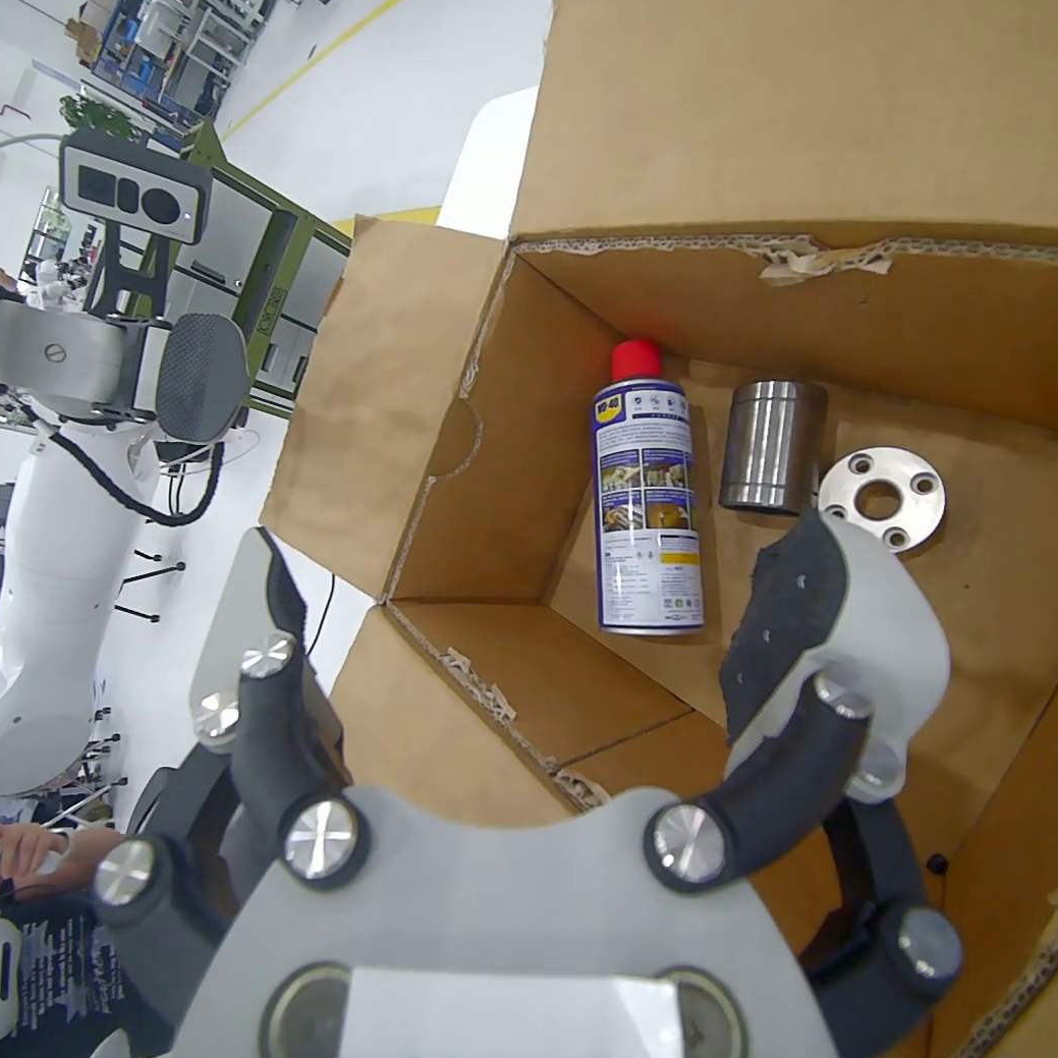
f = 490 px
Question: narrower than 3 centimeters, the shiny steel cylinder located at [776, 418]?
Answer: No

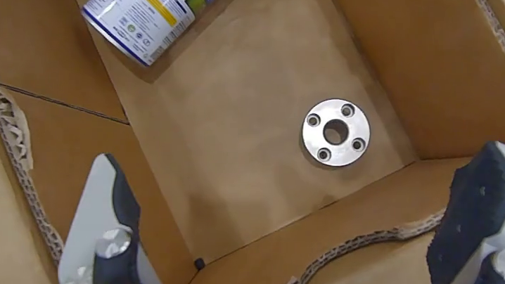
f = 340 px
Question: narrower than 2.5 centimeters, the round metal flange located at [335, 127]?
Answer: No

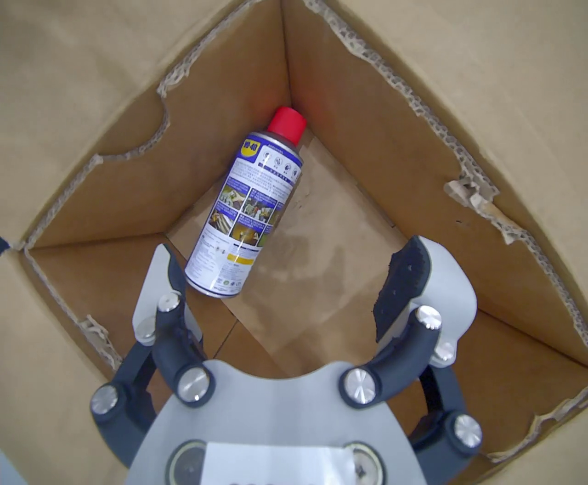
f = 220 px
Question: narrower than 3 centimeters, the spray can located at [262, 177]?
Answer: No

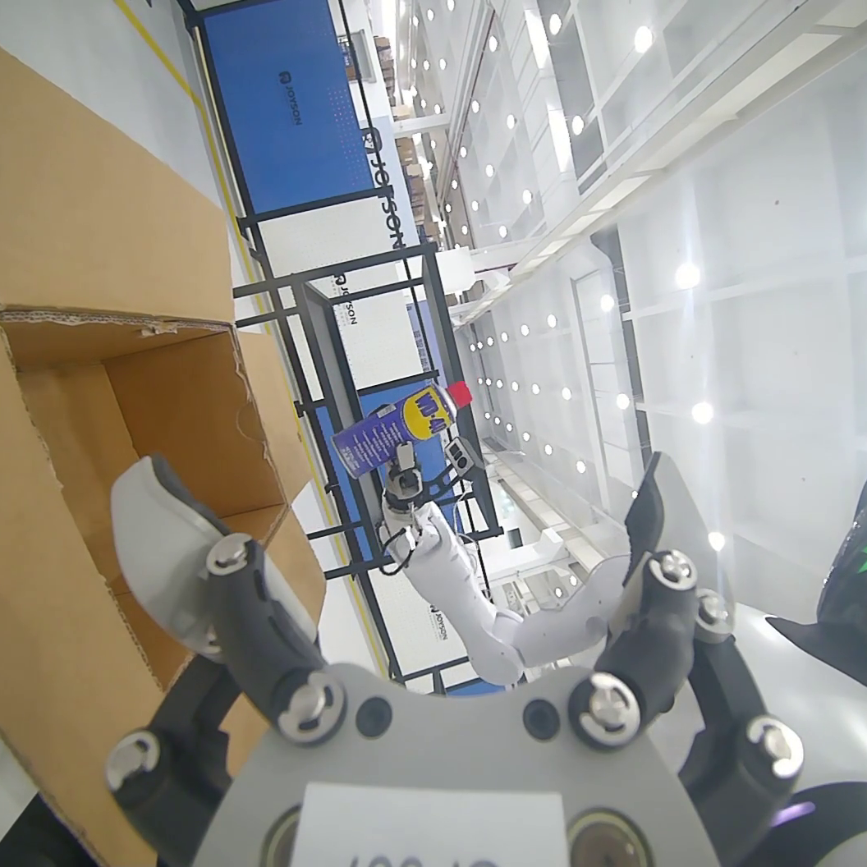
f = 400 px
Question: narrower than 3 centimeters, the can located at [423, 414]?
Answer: No

